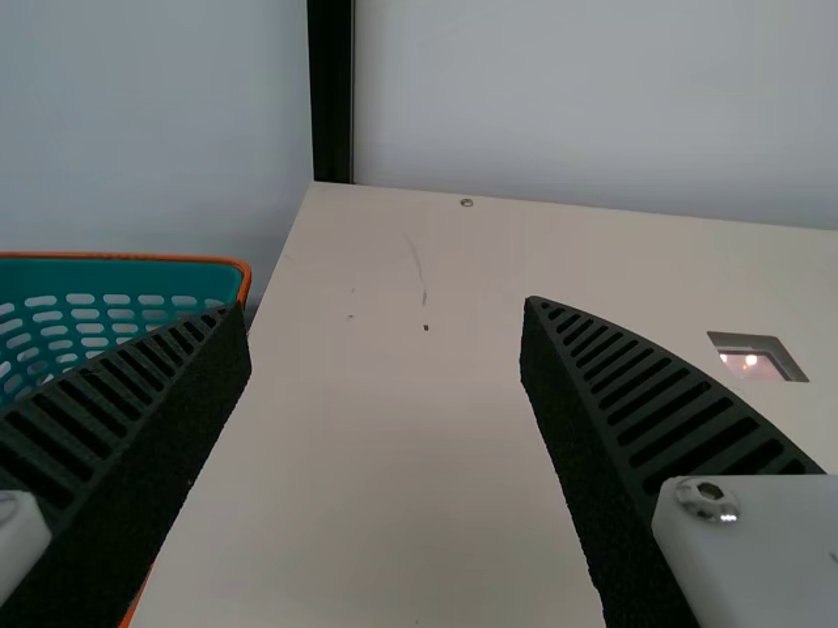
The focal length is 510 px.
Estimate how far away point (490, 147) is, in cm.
57.4
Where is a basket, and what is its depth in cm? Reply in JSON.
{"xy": [131, 281], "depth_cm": 51.9}
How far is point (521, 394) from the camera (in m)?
0.347
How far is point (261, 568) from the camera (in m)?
0.248
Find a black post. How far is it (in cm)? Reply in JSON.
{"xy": [333, 93], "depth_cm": 50.4}
